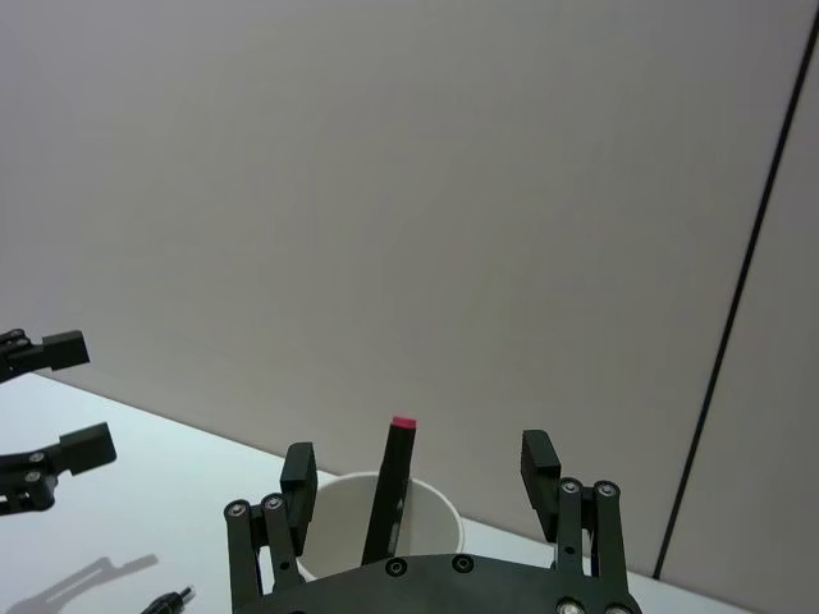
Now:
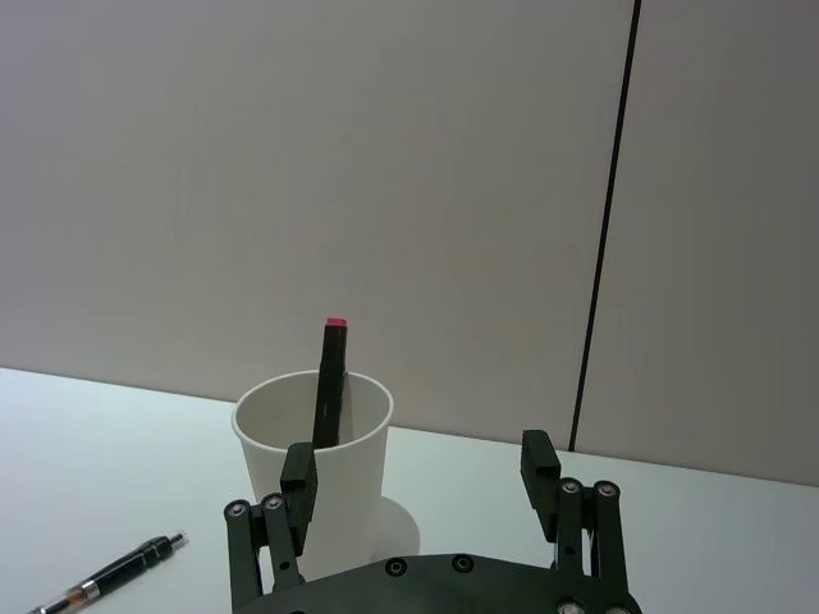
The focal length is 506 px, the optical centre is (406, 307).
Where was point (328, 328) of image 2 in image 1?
[393, 427]
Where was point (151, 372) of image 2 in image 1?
[218, 417]
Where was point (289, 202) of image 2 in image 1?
[369, 269]
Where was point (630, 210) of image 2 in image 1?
[757, 320]
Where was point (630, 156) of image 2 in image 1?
[763, 260]
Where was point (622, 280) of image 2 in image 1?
[739, 398]
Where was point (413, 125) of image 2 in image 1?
[509, 204]
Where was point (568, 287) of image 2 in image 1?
[671, 396]
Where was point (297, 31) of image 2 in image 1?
[394, 98]
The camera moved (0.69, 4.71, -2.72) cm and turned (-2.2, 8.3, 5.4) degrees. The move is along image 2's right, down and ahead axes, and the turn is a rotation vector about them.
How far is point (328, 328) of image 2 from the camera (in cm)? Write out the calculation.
Same point in image 1: (393, 427)
Lens distortion: small
With the camera's turn undone = (393, 427) rotated by (2.2, -8.3, -5.4) degrees = (330, 412)
Disparity in y = 412 - 328 = 84 px
Pixels from centre = 412 - 307 = 105 px
Depth = (focal length * move down - pixels from centre * move ahead) / disparity = (506 * 4.71 - 105 * (-2.72)) / 84 = (2383.26 - (-285.6)) / 84 = 2668.86 / 84 = 31.8 cm
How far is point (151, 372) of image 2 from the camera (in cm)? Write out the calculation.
Same point in image 1: (218, 417)
Lens distortion: small
With the camera's turn undone = (218, 417) rotated by (2.2, -8.3, -5.4) degrees = (143, 425)
Disparity in y = 425 - 372 = 53 px
Pixels from centre = 425 - 307 = 118 px
Depth = (focal length * move down - pixels from centre * move ahead) / disparity = (506 * 4.71 - 118 * (-2.72)) / 53 = (2383.26 - (-320.96)) / 53 = 2704.22 / 53 = 51.0 cm
